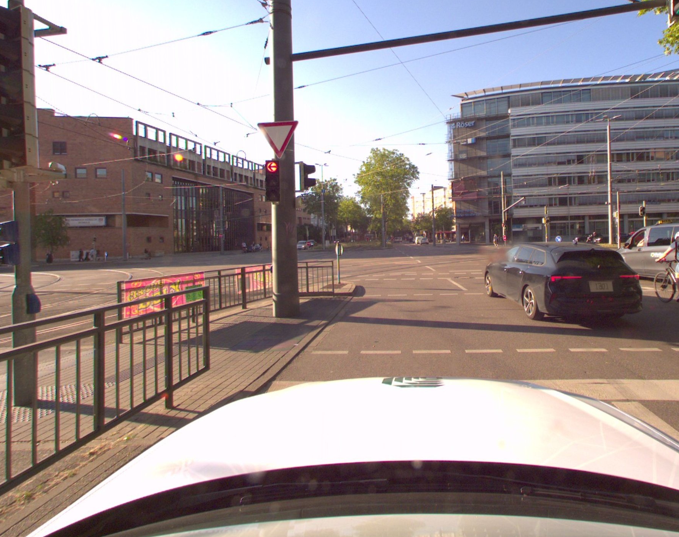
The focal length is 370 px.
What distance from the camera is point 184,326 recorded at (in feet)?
12.8

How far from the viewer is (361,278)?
15.1 meters

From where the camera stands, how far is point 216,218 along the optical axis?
6585 centimetres

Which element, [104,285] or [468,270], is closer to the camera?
[468,270]

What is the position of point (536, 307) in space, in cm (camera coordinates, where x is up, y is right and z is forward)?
(-70, 349, 609)

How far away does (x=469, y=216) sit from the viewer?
194ft

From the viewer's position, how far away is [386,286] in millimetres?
11820

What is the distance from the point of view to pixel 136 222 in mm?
65860

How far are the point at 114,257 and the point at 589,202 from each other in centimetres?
7108

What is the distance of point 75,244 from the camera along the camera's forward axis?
5982 cm

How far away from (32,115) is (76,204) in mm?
65576

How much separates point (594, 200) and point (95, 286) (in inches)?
2392

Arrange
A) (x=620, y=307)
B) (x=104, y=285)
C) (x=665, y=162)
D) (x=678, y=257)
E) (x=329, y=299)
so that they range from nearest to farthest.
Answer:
(x=620, y=307) < (x=678, y=257) < (x=329, y=299) < (x=104, y=285) < (x=665, y=162)

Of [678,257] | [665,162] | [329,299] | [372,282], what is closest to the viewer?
[678,257]

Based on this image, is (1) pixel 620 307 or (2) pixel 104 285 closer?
(1) pixel 620 307

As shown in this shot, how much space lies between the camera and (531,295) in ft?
20.8

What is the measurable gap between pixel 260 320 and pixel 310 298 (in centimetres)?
276

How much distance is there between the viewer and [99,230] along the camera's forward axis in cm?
5957

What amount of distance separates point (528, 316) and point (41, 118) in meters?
7.22

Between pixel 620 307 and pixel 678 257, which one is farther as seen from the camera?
pixel 678 257

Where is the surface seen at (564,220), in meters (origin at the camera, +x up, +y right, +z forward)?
(7.46, 36.18, 53.49)

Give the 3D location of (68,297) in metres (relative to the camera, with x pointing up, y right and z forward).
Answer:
(-0.85, -8.66, 14.18)

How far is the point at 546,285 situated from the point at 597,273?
2.60 ft
